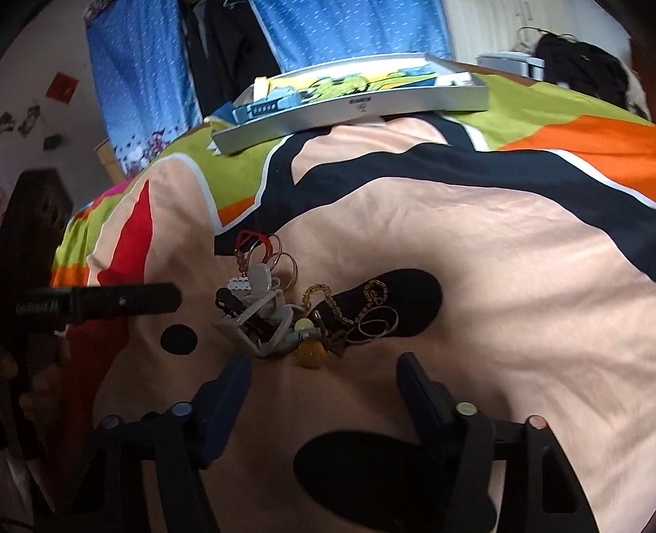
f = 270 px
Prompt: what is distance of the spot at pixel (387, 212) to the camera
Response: 0.202 m

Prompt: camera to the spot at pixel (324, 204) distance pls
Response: 0.232 m

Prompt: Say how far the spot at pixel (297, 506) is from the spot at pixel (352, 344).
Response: 0.103 m

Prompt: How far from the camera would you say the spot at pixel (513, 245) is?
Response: 0.146 m

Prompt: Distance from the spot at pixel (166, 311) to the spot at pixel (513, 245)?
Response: 0.225 m

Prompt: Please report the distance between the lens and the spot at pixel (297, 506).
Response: 0.072 m

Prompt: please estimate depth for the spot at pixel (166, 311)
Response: 0.137 m

